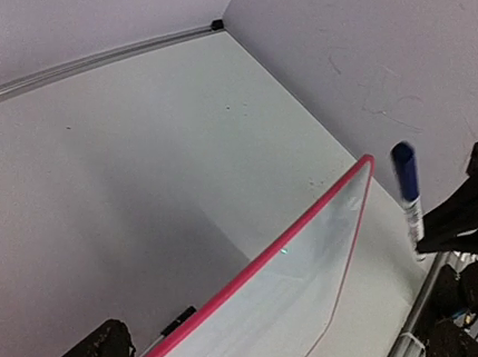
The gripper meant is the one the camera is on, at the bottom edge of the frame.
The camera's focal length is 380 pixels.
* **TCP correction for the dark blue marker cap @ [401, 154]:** Right: 2 inches; up: 0 inches.
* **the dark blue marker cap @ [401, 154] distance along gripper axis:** 4 inches.
